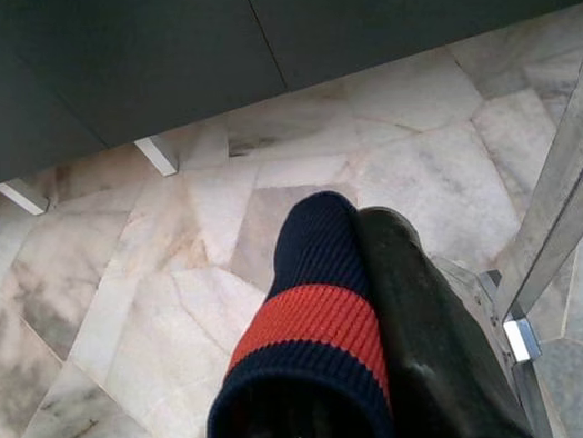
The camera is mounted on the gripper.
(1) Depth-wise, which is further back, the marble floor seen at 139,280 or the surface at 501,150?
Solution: marble floor seen at 139,280
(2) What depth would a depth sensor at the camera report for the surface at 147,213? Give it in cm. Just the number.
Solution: 106.0
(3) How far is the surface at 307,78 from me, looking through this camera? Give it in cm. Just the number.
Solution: 77.0
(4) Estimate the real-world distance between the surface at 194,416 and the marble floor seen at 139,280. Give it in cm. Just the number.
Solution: 32.1
